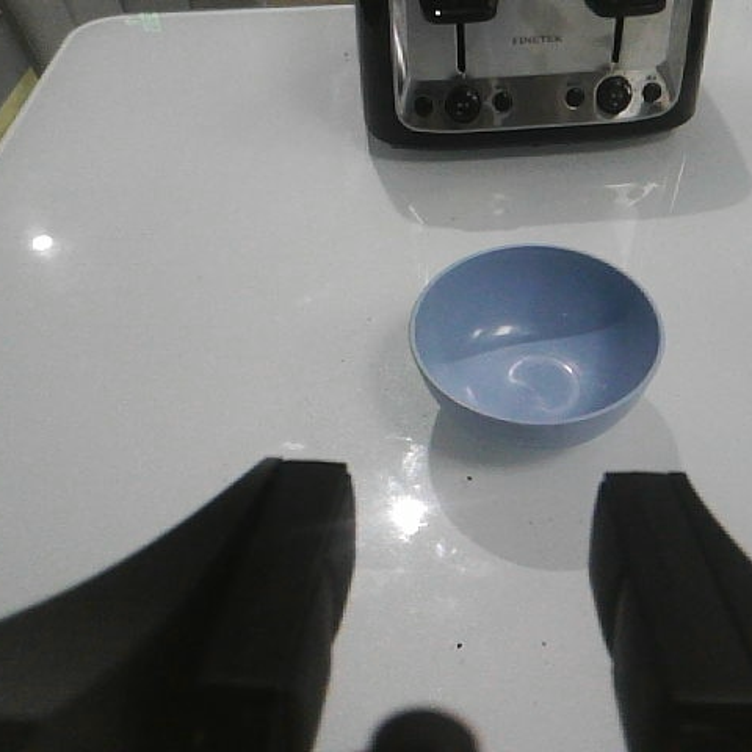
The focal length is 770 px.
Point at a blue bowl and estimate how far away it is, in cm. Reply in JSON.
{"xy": [536, 342], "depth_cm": 46.3}
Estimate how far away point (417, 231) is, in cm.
55.4
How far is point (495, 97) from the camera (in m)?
0.583
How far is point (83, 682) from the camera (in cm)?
6.4
